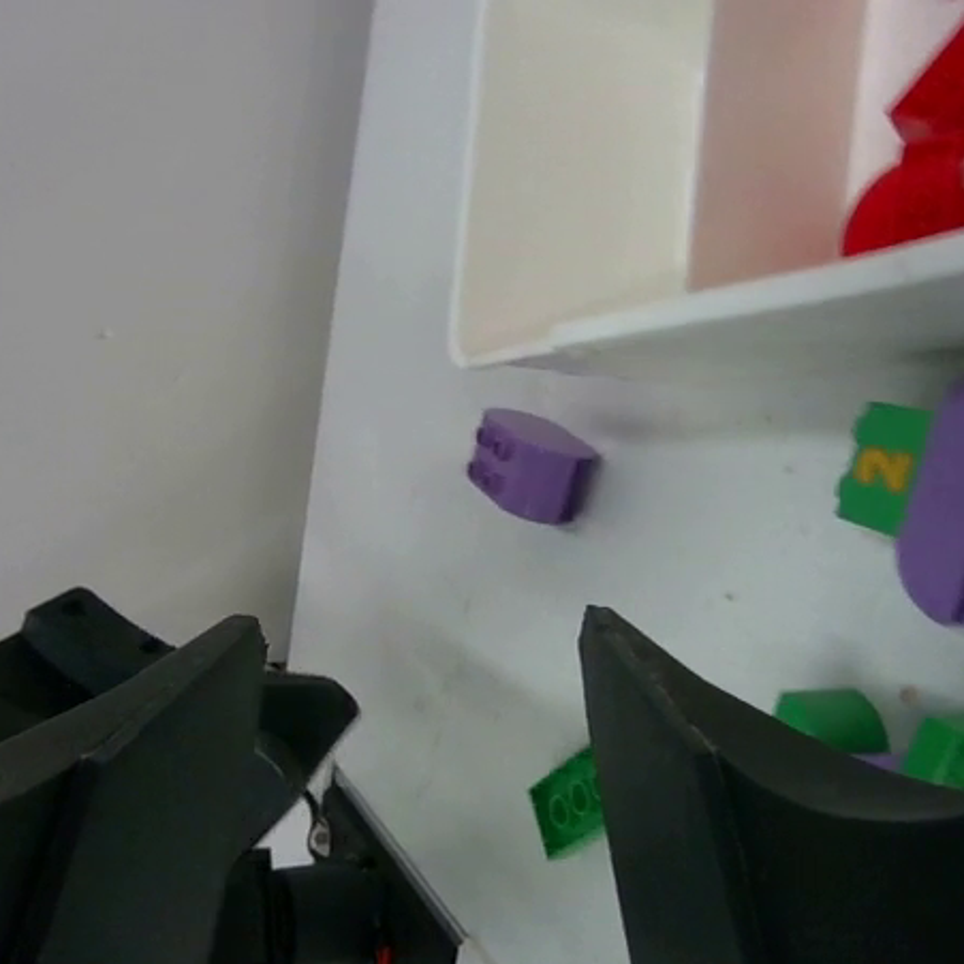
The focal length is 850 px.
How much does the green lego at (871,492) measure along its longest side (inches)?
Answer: About 1.2 in, I think.
